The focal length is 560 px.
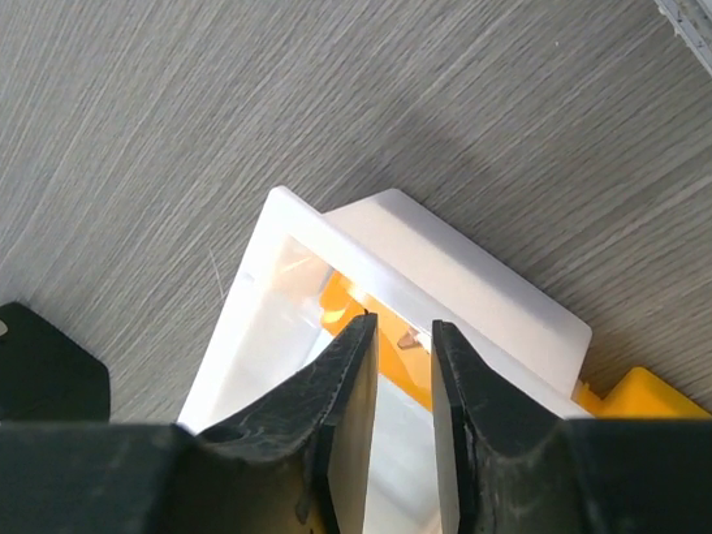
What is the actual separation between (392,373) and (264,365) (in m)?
0.058

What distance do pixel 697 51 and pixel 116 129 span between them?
28.3 centimetres

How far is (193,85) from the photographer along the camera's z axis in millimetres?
284

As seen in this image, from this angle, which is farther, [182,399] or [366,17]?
[182,399]

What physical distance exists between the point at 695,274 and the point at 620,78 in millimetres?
74

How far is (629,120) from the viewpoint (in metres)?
0.187

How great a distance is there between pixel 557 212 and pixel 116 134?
0.794 ft

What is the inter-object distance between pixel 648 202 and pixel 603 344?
0.059 metres

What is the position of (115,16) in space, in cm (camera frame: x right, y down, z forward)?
(-12.1, -12.7, 29.6)

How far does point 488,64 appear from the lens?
207mm

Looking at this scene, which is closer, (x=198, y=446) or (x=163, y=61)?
(x=198, y=446)

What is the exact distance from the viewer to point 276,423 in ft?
0.261

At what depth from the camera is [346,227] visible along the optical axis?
191 millimetres

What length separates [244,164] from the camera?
0.924ft

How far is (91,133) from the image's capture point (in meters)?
0.332

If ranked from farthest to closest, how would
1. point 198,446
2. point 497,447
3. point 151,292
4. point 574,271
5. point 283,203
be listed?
point 151,292 > point 574,271 > point 283,203 > point 497,447 > point 198,446

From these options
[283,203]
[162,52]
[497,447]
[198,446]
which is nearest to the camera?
[198,446]

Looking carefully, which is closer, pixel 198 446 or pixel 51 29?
pixel 198 446

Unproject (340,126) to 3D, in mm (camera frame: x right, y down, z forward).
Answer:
(-6, -61, 248)

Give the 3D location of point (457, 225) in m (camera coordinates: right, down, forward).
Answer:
(0.043, -0.017, 0.233)

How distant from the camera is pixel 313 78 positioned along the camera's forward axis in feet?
0.814

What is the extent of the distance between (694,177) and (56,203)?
0.354m

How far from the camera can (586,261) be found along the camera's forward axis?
20.9cm
